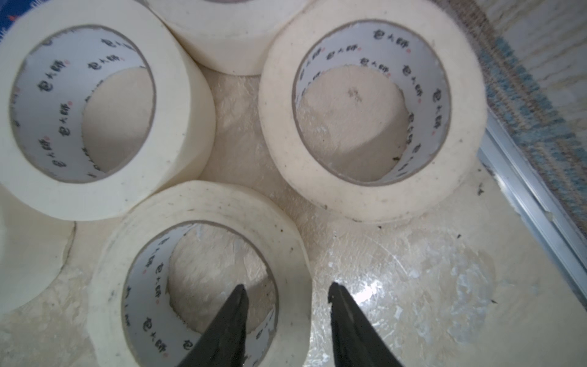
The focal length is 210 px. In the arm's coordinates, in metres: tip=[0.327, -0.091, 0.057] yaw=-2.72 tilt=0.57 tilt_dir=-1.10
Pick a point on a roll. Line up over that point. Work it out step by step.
Roll: pixel (400, 37)
Spot straight below the gripper: (291, 292)
Error right in the image ~ 0.058 m
Error up in the image ~ 0.125 m
Image right, in the arm's axes = (cos(yaw), sin(yaw)) = (cos(-2.72), sin(-2.72)) = (-0.912, -0.409)
Image up, in the arm's axes = (-sin(yaw), cos(yaw)) = (0.409, -0.912)
Move = error right * image right + error up * image up = 0.058 * (-0.912, -0.409) + 0.125 * (0.409, -0.912) = (-0.002, -0.138) m
Goal = tip + move = (0.327, -0.091) + (-0.002, -0.138) = (0.325, -0.229) m
Distance to move = sqrt((-0.002)**2 + (-0.138)**2) = 0.138 m
Lined up before moving (within 0.02 m)? 0.138 >= 0.02, so no
